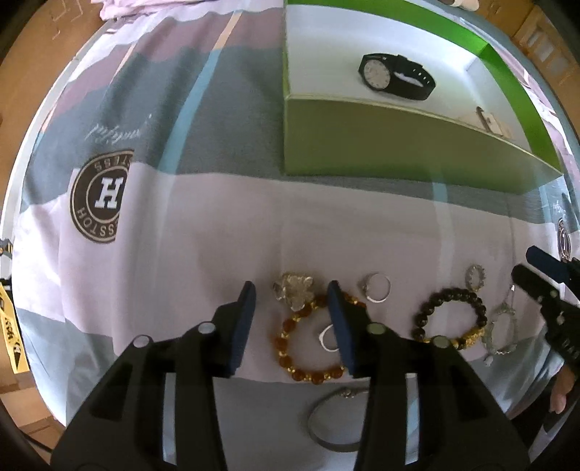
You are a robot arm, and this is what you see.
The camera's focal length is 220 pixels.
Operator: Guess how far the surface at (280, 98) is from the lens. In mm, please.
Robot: 155 mm.
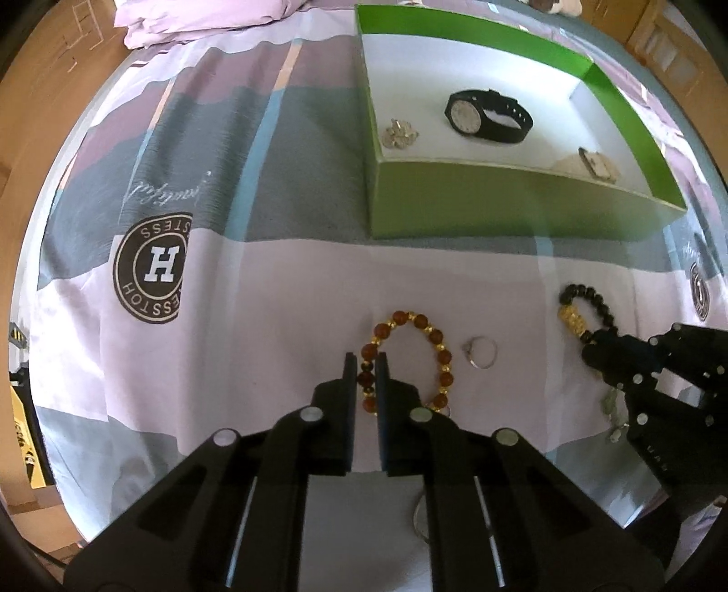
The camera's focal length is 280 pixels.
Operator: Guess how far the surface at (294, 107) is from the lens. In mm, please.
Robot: 193 mm.
